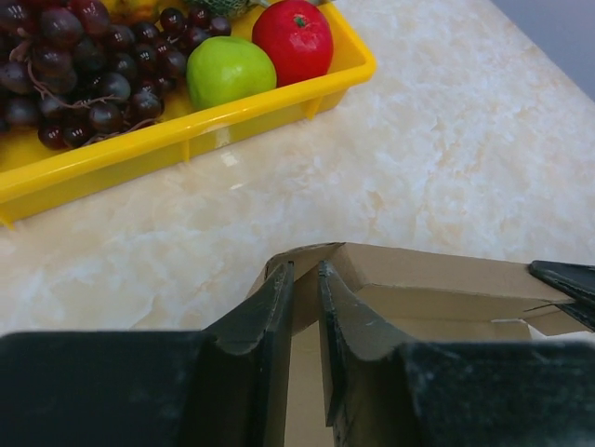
Comparing the box at column 385, row 274 and the yellow tray at column 42, row 179, the object at the greater distance from the gripper's fingertips is the yellow tray.
With the green apple at column 228, row 70 and the red apple at column 292, row 32 compared, the object at the smaller distance from the fingertips is the green apple.
